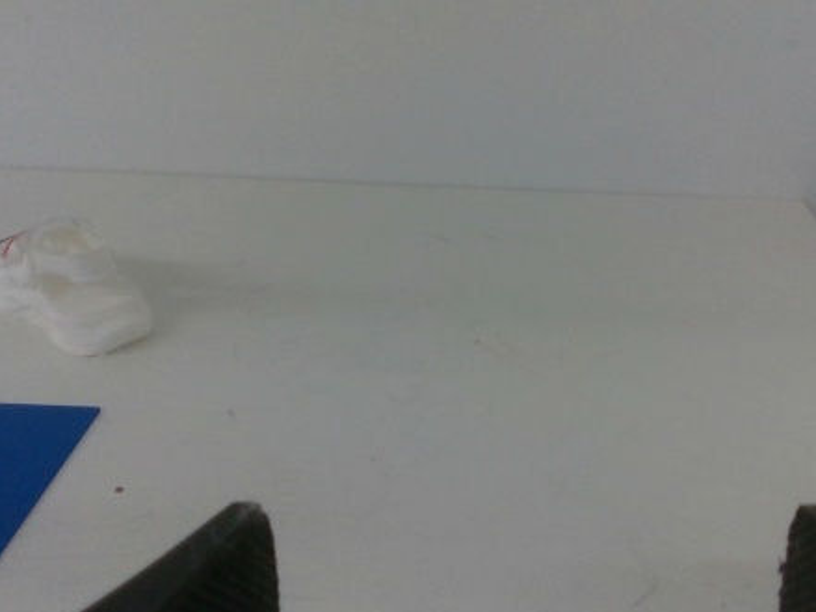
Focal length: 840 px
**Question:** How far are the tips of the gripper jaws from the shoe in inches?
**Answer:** 15.5 inches

